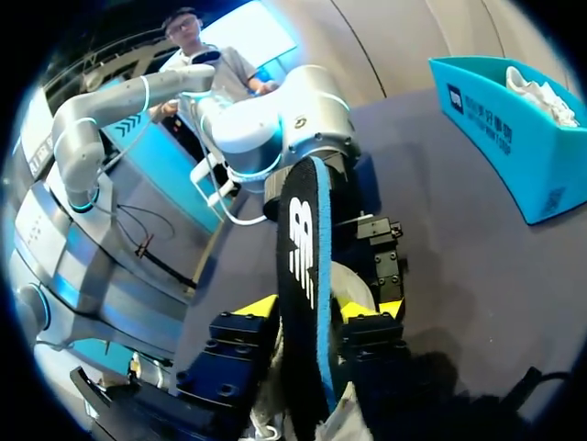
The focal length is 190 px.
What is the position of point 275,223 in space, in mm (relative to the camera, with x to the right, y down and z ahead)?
(-62, -4, 385)

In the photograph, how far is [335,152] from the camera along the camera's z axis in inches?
7.56

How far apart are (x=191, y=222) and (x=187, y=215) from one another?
105 millimetres

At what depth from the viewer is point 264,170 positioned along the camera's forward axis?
0.994ft

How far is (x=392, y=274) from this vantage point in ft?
0.494

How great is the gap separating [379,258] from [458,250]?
0.369 ft

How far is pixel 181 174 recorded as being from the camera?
203.2 cm

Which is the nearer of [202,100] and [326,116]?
[326,116]

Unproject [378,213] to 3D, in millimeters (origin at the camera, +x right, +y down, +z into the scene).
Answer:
(104, -18, 268)

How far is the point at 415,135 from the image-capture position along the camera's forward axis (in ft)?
1.080

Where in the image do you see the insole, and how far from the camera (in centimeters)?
[304,265], 9.2 centimeters

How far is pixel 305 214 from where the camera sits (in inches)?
3.71

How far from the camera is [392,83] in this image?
3.755ft

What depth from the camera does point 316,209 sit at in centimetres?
8.5

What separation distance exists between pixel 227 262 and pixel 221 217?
6.374ft

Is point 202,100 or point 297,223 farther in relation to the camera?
point 202,100

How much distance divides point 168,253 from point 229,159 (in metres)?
2.191

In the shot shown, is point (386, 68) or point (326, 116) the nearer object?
point (326, 116)
